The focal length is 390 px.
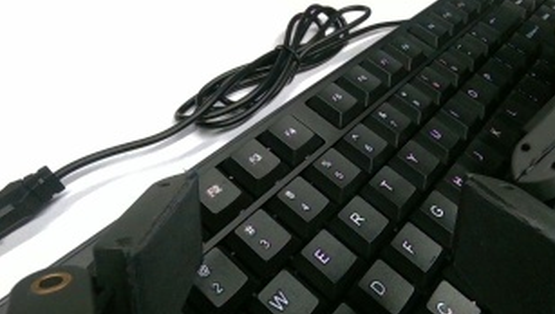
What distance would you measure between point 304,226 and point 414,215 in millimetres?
40

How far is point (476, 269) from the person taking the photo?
8.3cm

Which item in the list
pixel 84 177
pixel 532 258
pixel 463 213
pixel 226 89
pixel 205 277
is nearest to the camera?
pixel 532 258

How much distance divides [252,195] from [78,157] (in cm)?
7.4

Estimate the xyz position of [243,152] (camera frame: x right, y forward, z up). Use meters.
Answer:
(-0.012, 0.140, 0.001)

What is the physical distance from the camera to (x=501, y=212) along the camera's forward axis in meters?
0.075

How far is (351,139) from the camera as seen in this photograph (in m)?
0.151

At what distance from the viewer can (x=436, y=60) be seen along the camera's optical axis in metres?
0.191

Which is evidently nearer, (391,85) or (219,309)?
(219,309)

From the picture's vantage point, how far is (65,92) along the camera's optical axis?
178mm

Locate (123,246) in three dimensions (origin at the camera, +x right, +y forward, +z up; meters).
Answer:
(-0.025, 0.063, -0.014)

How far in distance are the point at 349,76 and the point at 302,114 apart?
0.031 meters

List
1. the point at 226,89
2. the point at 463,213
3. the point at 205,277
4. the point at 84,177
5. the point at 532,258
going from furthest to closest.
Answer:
the point at 226,89, the point at 84,177, the point at 205,277, the point at 463,213, the point at 532,258

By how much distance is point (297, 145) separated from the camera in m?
0.145

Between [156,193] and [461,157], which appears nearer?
[156,193]

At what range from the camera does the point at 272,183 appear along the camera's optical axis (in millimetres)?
137

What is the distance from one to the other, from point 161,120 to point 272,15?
0.104 meters

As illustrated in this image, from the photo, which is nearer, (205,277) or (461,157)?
(205,277)

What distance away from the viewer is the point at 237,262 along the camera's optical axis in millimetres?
118

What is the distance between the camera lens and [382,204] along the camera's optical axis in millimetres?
137

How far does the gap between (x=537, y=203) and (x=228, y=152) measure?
3.87 inches

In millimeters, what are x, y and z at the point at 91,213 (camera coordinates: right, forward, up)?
(-66, 142, -20)

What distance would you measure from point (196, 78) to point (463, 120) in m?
0.125
